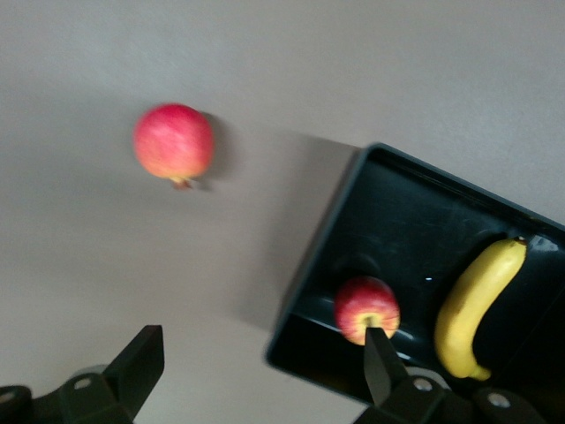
> If you covered the left half of this photo with your hand, would most of the tray @ x=407, y=224 still be visible?
A) yes B) no
A
> In a frame centered on the apple @ x=365, y=304 with image x pointing right, is the x coordinate of the banana @ x=493, y=269 negative or positive?
A) negative B) positive
B
> To slide the tray @ x=407, y=224 away from the centre of the photo, which side of it should I push, right or left?
A) left B) right
A
> If a caption for this image read 'the apple @ x=365, y=304 is on the right, the banana @ x=493, y=269 is on the left', would the caption contain an error?
A) no B) yes
B
